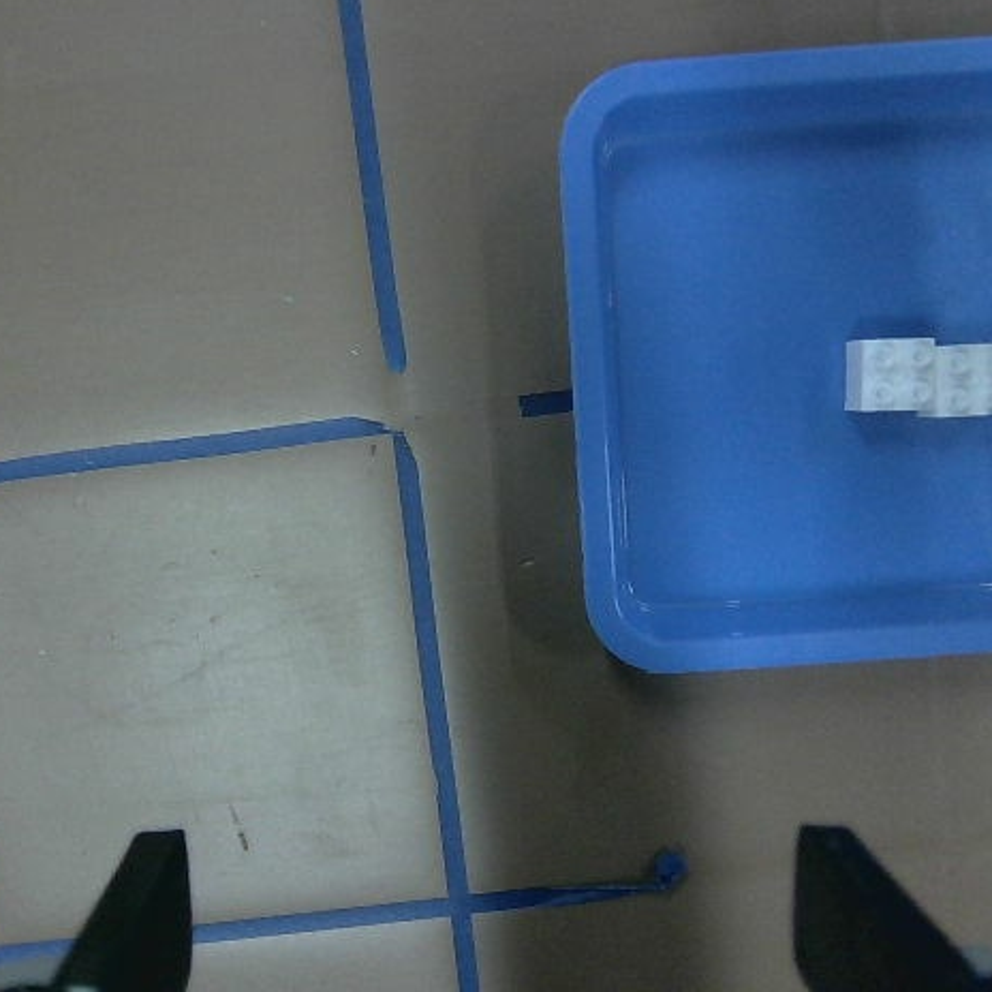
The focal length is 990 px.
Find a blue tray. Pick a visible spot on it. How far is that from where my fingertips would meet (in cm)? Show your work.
Where the fingertips would meet: at (496, 837), depth ≈ 16.0 cm
Blue tray: at (768, 210), depth ≈ 45.5 cm
Ahead = object depth − fingertip depth = 45.5 − 16.0 = 29.5 cm
Right of the fingertips ≈ 14.7 cm
Down from the fingertips ≈ -18.1 cm
Straight-line distance = √(ahead² + right² + down²) = √(29.5² + 14.7² + (-18.1)²) = 37.6 cm
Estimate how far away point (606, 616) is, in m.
0.44
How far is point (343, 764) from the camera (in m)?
0.48
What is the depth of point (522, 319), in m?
0.46
